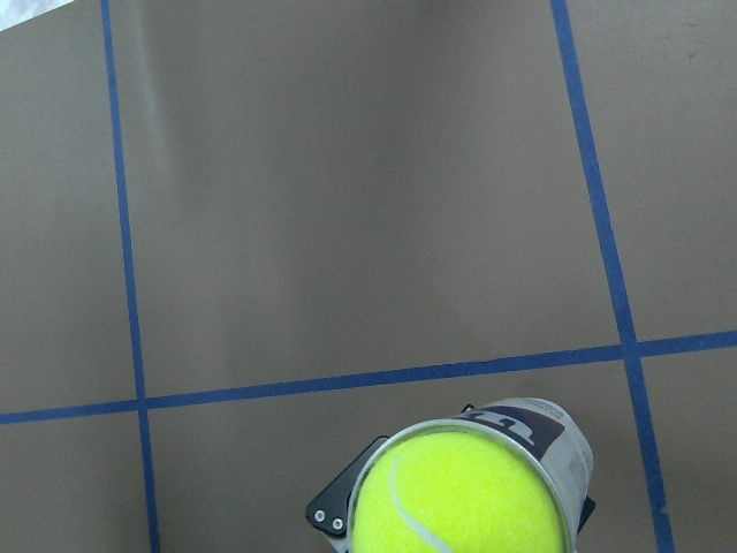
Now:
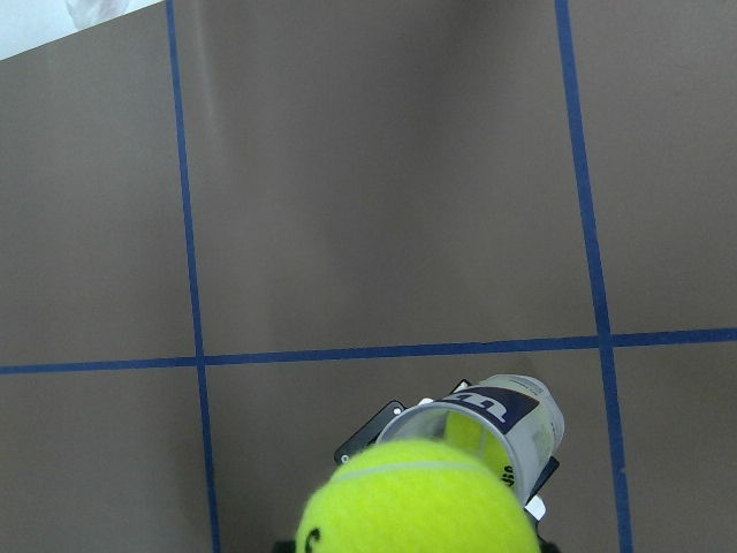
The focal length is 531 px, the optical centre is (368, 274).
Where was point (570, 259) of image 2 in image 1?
[581, 255]
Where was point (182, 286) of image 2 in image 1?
[119, 314]
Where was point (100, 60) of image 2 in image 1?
[25, 61]
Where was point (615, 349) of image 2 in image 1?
[643, 359]
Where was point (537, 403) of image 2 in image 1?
[562, 427]
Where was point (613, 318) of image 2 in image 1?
[638, 323]
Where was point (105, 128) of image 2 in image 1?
[29, 137]
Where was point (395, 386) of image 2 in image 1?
[378, 420]
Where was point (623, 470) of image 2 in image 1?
[665, 509]
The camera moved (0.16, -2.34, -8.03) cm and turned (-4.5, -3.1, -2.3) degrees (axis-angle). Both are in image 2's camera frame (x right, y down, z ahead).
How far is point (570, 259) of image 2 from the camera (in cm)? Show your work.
Same point in image 1: (581, 255)
Lens distortion: small
Without the rotation = (581, 255) rotated by (4.5, 3.1, 2.3) degrees = (618, 222)
Shift in x = 618 - 570 = 48 px
Pixels from centre = 618 - 368 = 250 px
Depth = (focal length * move right - pixels from centre * move ahead) / shift = (531 * 0.16 - 250 * (-8.03)) / 48 = (84.96 - (-2007.5)) / 48 = 2092.46 / 48 = 43.6 cm
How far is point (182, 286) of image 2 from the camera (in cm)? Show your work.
Same point in image 1: (119, 314)
Lens distortion: small
Without the rotation = (119, 314) rotated by (4.5, 3.1, 2.3) degrees = (153, 263)
Shift in x = 153 - 182 = -29 px
Pixels from centre = 153 - 368 = -215 px
Depth = (focal length * move right - pixels from centre * move ahead) / shift = (531 * 0.16 - (-215) * (-8.03)) / (-29) = (84.96 - 1726.45) / (-29) = -1641.49 / (-29) = 56.6 cm
